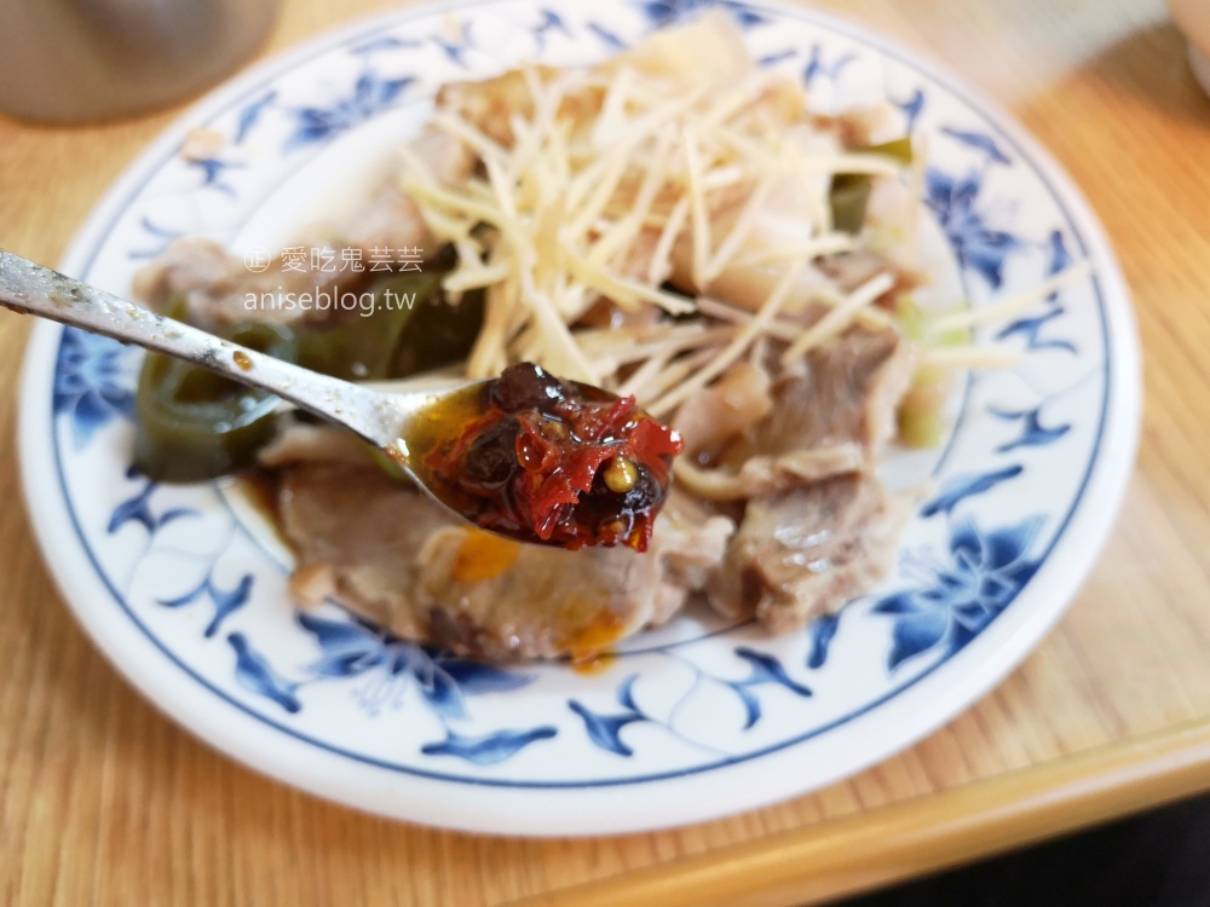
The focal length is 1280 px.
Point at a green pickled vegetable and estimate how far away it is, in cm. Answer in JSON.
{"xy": [203, 411], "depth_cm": 24.2}
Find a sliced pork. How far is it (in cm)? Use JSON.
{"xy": [482, 570], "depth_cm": 22.7}
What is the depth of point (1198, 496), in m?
0.247
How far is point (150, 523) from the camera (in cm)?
23.0
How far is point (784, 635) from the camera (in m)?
0.216
